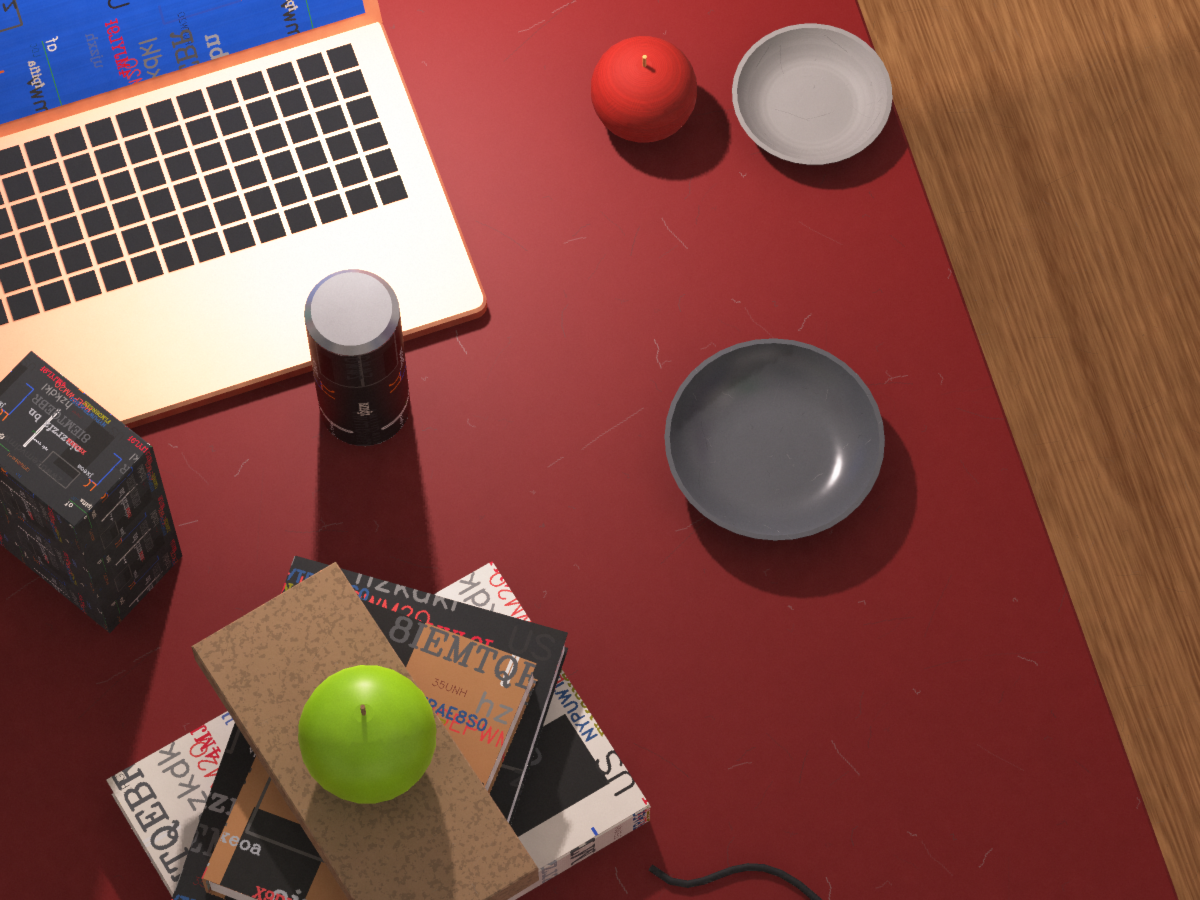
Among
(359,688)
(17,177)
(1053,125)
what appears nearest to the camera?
(359,688)

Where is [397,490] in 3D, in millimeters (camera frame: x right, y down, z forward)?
(-117, 23, 2181)

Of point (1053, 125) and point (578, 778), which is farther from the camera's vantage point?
point (1053, 125)

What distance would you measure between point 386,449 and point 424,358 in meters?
0.062

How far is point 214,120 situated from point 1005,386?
3.304 ft

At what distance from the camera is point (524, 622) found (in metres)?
2.093

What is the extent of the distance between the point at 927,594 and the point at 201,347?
0.447 m

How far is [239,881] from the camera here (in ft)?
6.580

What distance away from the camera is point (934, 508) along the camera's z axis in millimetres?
2176

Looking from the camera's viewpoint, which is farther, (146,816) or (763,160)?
(763,160)

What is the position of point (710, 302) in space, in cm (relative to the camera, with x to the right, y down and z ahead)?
(6.5, -8.7, 222.9)

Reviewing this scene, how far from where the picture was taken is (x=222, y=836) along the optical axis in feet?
6.613

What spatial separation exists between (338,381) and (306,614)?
0.145 meters

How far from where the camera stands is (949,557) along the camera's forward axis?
2164 millimetres

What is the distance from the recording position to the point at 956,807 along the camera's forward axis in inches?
82.87

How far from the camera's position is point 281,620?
2.039m

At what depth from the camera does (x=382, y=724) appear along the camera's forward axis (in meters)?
1.946
